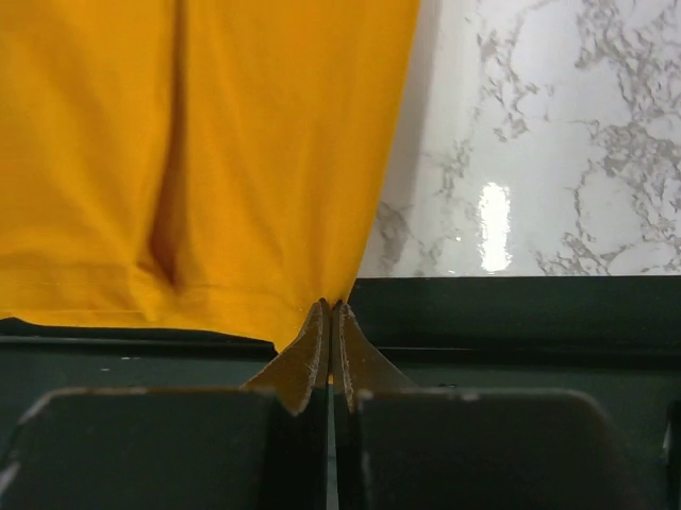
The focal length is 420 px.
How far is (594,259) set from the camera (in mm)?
165

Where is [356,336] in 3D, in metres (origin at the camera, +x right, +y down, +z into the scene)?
(0.005, 0.021, 0.111)

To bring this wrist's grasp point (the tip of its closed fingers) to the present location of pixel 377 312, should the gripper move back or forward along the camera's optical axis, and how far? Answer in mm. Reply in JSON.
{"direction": "forward", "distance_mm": 40}

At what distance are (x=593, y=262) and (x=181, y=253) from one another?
0.583 ft

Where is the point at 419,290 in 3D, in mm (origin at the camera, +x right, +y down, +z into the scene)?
(36, 15, 182)

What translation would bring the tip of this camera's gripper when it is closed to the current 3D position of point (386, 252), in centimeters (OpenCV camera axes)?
(2.3, -2.2, 3.3)

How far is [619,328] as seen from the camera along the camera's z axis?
168 mm

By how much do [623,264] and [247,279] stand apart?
0.16 m

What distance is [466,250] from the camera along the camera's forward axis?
0.17 meters

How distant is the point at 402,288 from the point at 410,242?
0.02 metres

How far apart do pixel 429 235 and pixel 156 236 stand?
4.97 inches

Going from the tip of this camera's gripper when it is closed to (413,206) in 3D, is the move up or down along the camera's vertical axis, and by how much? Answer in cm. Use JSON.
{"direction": "up", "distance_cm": 4.2}

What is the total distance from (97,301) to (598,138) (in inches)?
9.27

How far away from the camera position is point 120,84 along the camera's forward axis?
0.18 meters

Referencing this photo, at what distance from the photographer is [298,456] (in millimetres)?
49

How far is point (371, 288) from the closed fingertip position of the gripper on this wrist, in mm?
42

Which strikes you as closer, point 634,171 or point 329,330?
point 329,330

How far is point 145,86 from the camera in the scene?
0.18 m

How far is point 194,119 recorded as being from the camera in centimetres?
18.0

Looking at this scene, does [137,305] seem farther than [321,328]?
Yes

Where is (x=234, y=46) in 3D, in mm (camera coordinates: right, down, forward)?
(-43, -87, 170)

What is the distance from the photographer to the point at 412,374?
0.19 m

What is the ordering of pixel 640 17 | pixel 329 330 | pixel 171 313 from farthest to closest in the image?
pixel 171 313, pixel 640 17, pixel 329 330

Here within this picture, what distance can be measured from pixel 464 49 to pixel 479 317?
11.0cm

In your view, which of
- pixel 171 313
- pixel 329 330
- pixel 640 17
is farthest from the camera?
pixel 171 313

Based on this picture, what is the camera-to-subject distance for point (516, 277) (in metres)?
0.17
